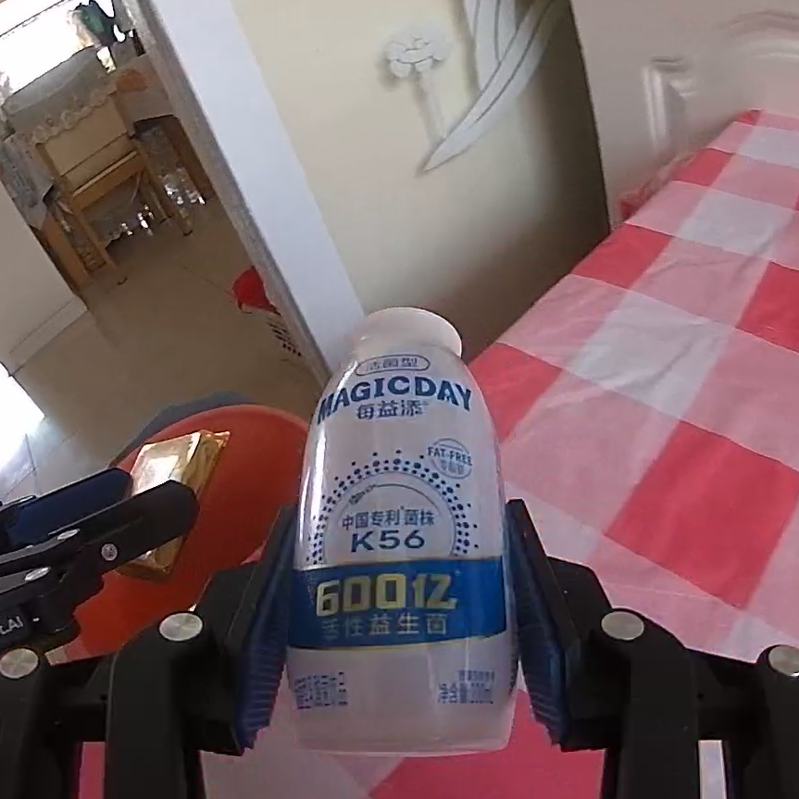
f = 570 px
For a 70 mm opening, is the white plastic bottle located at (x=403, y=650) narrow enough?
Yes.
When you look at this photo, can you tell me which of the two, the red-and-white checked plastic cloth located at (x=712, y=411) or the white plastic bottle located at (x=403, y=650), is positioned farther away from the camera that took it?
red-and-white checked plastic cloth
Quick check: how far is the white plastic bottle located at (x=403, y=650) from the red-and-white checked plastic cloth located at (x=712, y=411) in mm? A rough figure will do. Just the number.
164
